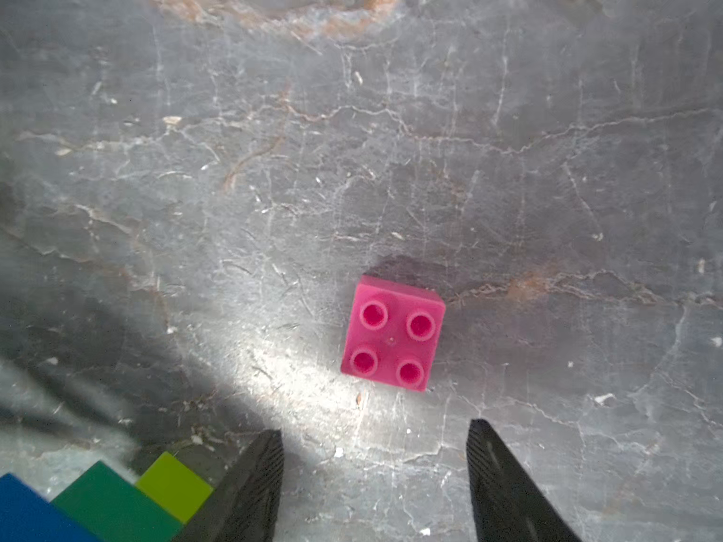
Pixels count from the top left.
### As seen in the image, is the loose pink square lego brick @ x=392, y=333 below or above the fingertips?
The loose pink square lego brick @ x=392, y=333 appears above the fingertips in the image.

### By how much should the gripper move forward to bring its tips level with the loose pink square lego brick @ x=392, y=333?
Close to 3 cm.

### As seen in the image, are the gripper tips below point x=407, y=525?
No.

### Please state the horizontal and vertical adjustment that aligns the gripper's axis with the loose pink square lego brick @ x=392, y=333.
Go 1 cm to the right and 2 cm up.

